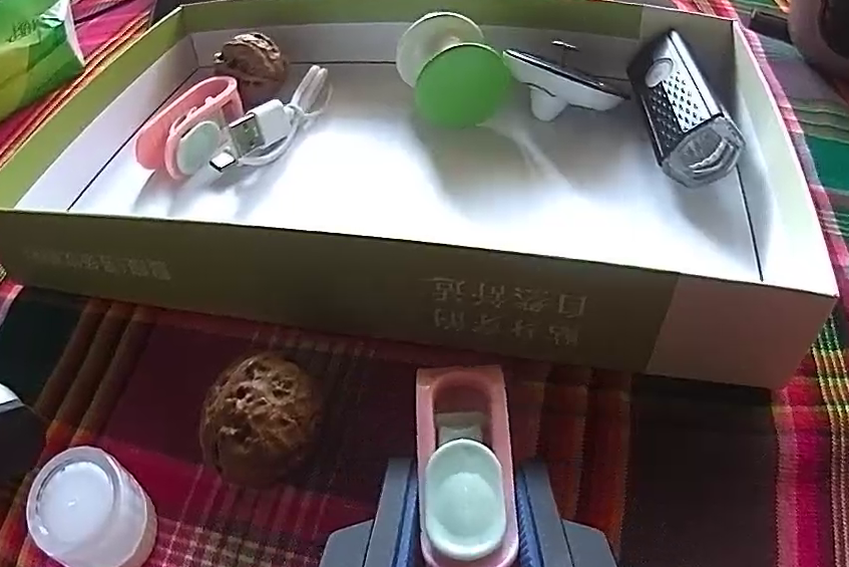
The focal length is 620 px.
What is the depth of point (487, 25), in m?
0.225
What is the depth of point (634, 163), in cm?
19.6
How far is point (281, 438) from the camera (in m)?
0.118
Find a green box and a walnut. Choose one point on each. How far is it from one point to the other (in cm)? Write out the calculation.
Green box: pixel (716, 289), depth ≈ 11.8 cm
Walnut: pixel (260, 416), depth ≈ 11.7 cm
Difference across the image ≈ 9.5 cm
Depth difference = 11.8 − 11.7 = 0.1 cm
Total distance = √(difference across the image² + depth difference²) = √(9.5² + 0.1²) = 9.5 cm
